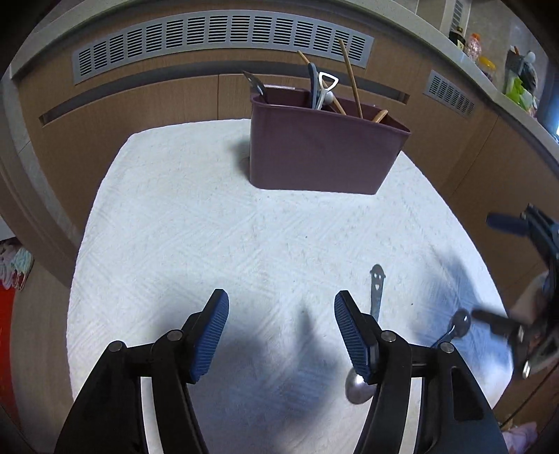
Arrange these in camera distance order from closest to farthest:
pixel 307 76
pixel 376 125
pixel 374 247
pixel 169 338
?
1. pixel 169 338
2. pixel 376 125
3. pixel 374 247
4. pixel 307 76

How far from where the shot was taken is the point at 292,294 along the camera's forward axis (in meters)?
0.17

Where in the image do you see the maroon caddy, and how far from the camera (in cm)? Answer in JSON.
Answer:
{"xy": [321, 153], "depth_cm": 21.5}

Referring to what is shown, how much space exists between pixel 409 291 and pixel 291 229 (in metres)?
0.14

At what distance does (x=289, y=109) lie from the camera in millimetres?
170

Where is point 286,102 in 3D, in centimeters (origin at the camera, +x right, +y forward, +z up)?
(0.7, 22.6, 16.3)

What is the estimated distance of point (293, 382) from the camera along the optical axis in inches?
5.15

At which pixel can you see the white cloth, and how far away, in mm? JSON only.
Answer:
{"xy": [196, 227], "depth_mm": 202}

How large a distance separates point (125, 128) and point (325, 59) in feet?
1.36

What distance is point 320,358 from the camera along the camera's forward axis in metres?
0.14

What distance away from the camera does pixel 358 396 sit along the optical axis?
0.412 feet

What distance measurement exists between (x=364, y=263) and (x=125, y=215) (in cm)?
26.2

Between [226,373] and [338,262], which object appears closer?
[226,373]

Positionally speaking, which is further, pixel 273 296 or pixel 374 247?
pixel 374 247

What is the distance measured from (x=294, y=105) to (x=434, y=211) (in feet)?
0.88

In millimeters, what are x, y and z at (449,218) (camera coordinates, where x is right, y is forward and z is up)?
(290, 283, 31)

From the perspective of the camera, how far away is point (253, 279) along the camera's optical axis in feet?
0.58

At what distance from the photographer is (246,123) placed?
36.0cm

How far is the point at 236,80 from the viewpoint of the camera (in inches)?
12.25
